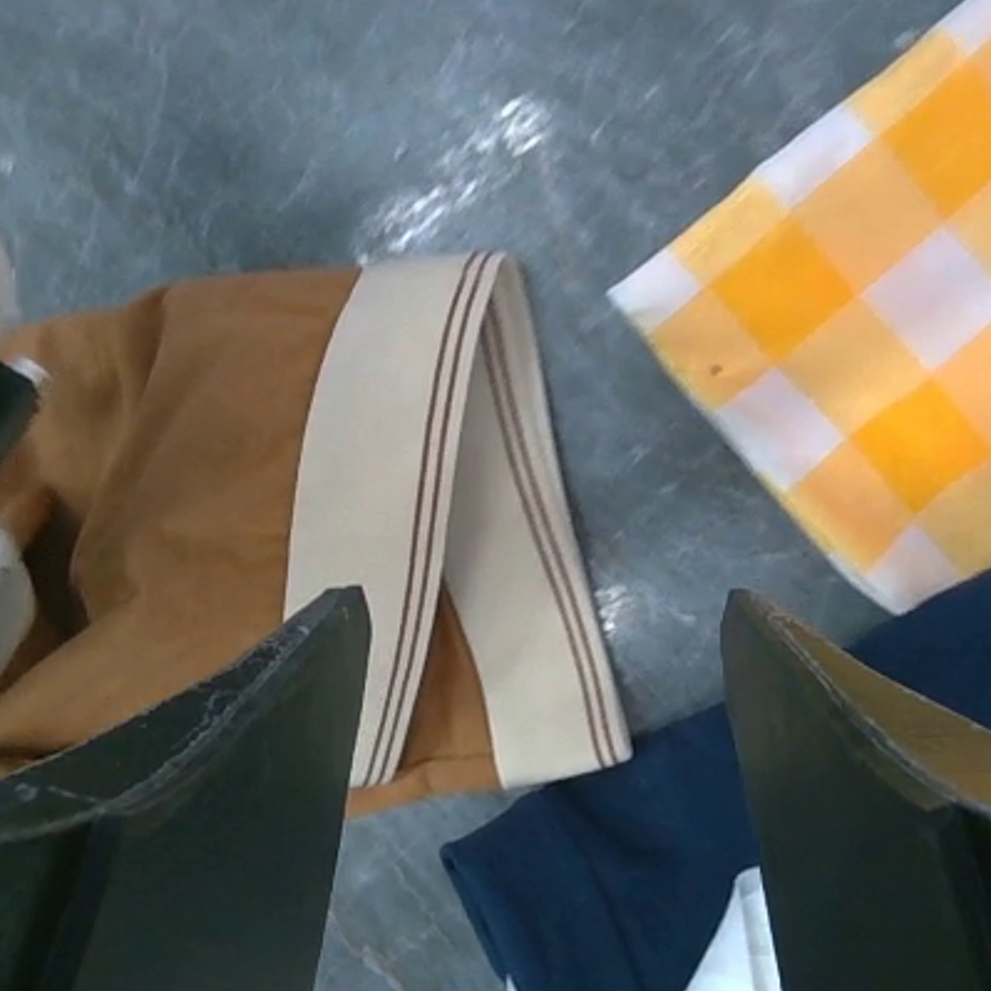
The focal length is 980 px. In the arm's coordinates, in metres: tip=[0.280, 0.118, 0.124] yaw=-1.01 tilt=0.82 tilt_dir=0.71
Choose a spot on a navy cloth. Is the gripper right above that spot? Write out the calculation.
Navy cloth: pixel (597, 885)
Going straight down, the gripper lands at: (616, 538)
Error right in the picture ≈ -0.004 m
Error up in the picture ≈ -0.087 m
Picture right, in the arm's axes = (cos(yaw), sin(yaw)) = (cos(-1.01), sin(-1.01)) = (0.532, -0.847)
Picture up, in the arm's axes = (-sin(yaw), cos(yaw)) = (0.847, 0.532)
Move = error right · picture right + error up · picture up = -0.004 · (0.532, -0.847) + (-0.087) · (0.847, 0.532) = (-0.076, -0.043) m
Goal = tip + move = (0.280, 0.118) + (-0.076, -0.043) = (0.204, 0.075) m
Distance to move = √((-0.076)² + (-0.043)²) = 0.087 m
Lined up (within 0.02 m)? 0.087 ≥ 0.02, so no
